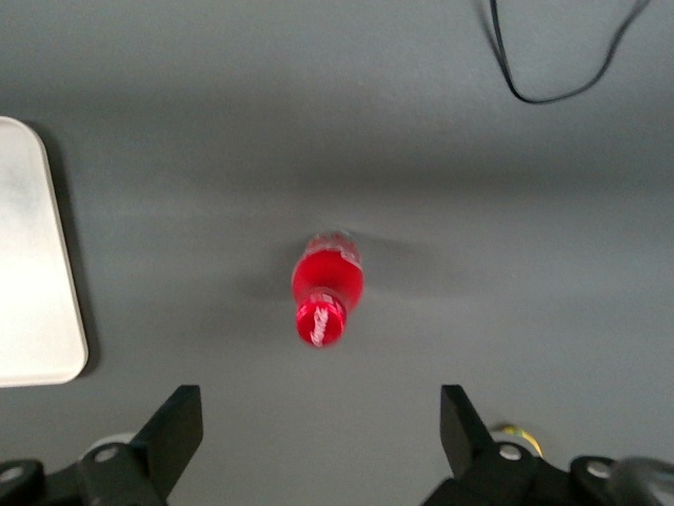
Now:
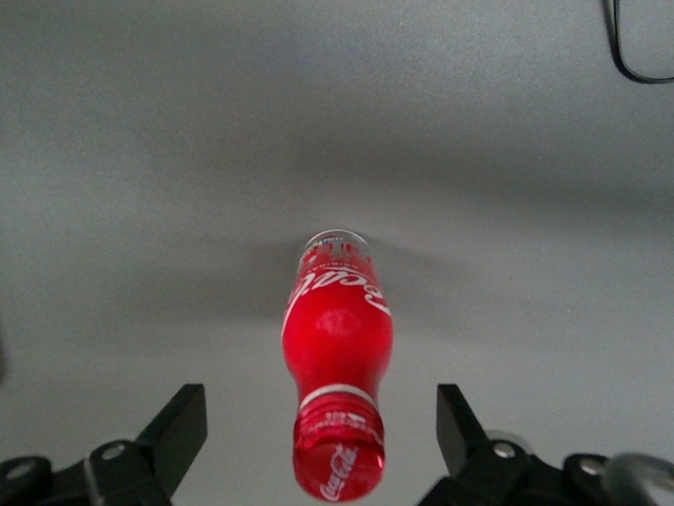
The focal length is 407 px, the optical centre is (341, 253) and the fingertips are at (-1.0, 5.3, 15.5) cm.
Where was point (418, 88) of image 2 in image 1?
[377, 124]
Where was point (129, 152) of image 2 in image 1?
[183, 188]
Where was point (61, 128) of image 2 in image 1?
[138, 177]
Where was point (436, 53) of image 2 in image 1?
[386, 100]
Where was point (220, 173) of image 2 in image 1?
[246, 196]
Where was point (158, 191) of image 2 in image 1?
[204, 213]
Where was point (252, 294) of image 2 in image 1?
[275, 283]
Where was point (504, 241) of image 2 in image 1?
[455, 227]
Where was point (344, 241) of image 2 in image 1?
[335, 234]
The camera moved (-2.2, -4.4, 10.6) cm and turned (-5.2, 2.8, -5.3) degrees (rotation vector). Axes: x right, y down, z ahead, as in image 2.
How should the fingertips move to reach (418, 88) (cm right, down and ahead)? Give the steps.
Same point in image 1: (377, 124)
Lens distortion: small
Corrected for the turn = (377, 124) rotated by (5.2, -2.8, 5.3) degrees = (372, 86)
Shift in x = 372 - 418 = -46 px
Pixels from centre = 372 - 341 = 31 px
Depth = (focal length · move right - pixels from centre · move ahead) / shift = (407 · (-2.2) - 31 · 10.6) / (-46) = (-895.4 - 328.6) / (-46) = -1224 / (-46) = 26.6 cm
Right of the camera = (x - centre x) · depth / focal length = (418 - 341) · 26.6 / 407 = 5.0 cm
Down from the camera = (y - centre y) · depth / focal length = (88 - 253) · 26.6 / 407 = -10.8 cm
From the fingertips = (right, down, depth) - fingertips = (5.0, -10.8, 26.6) - (-1.0, 5.3, 15.5) = (6.0, -16.1, 11.1) cm
Would the fingertips close on that exact spot? no
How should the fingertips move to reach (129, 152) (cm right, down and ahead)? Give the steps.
Same point in image 1: (183, 188)
Lens distortion: small
Corrected for the turn = (183, 188) rotated by (5.2, -2.8, 5.3) degrees = (165, 132)
Shift in x = 165 - 129 = 36 px
Pixels from centre = 165 - 341 = -176 px
Depth = (focal length · move right - pixels from centre · move ahead) / shift = (407 · (-2.2) - (-176) · 10.6) / 36 = (-895.4 - (-1865.6)) / 36 = 970.2 / 36 = 27.0 cm
Right of the camera ≈ -14.2 cm
Down from the camera ≈ -6.8 cm
From the fingertips = (right, down, depth) - fingertips = (-14.2, -6.8, 27.0) - (-1.0, 5.3, 15.5) = (-13.2, -12.1, 11.5) cm
Would the fingertips close on that exact spot? no
